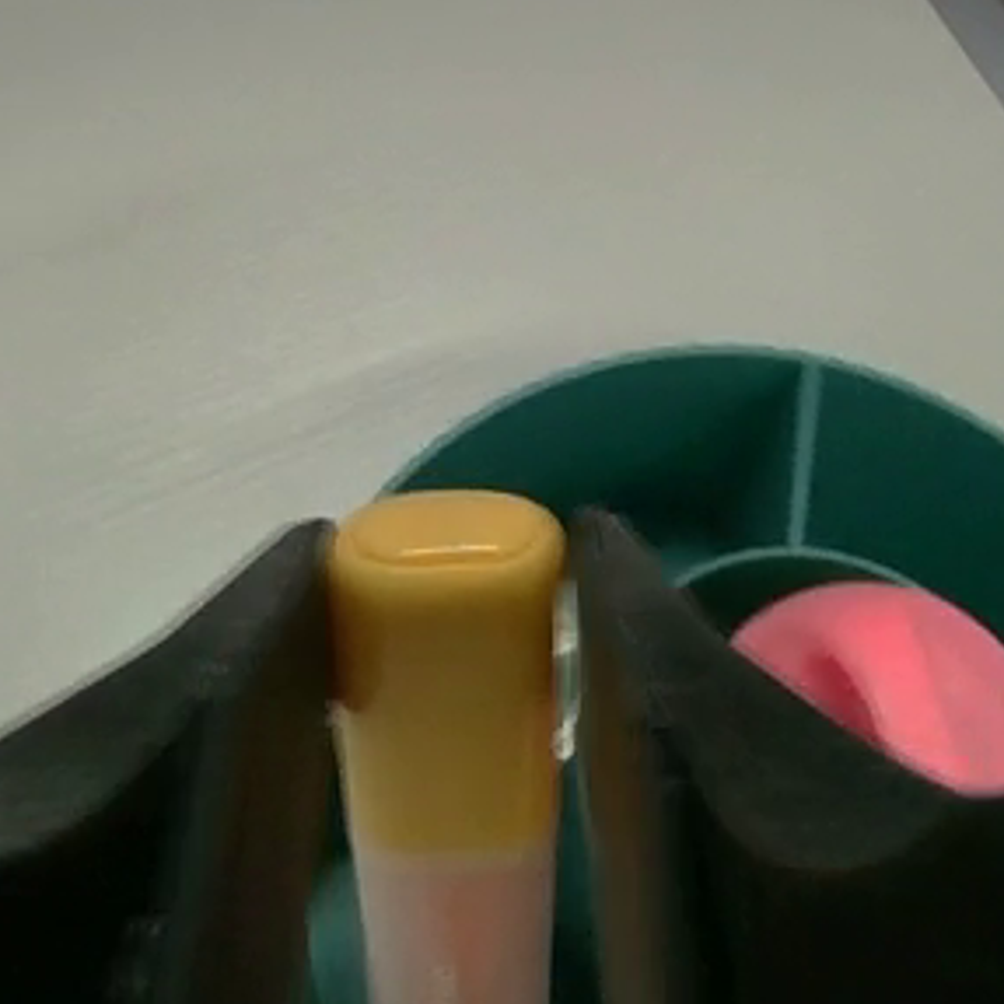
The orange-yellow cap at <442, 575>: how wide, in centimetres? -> 2.2 centimetres.
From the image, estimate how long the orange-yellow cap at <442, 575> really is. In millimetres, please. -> 40 millimetres.
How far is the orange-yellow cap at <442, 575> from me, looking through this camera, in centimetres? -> 13.6 centimetres.
